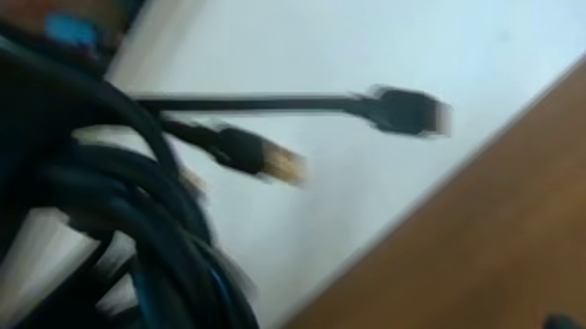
For this image, determine the depth of the surface at column 304, row 16. (Unit: millimetres)
Answer: 502mm
Depth reading at the surface at column 390, row 38? (Unit: millimetres)
Answer: 523mm
Given the surface at column 191, row 94 and the surface at column 58, row 259, return the one closer to the camera.
Answer: the surface at column 191, row 94
What depth does the camera see the surface at column 503, row 144 at? (Unit: millimetres)
Answer: 617mm
Range to the surface at column 205, row 191? (Unit: millimetres)
Answer: 666mm
How far off is the surface at column 343, row 241 from whoever took this picture? (Unit: millimetres)
Answer: 756mm
How much is the distance from the surface at column 58, row 259 to the surface at column 304, row 16? (Unit: millimetres)
Answer: 473mm
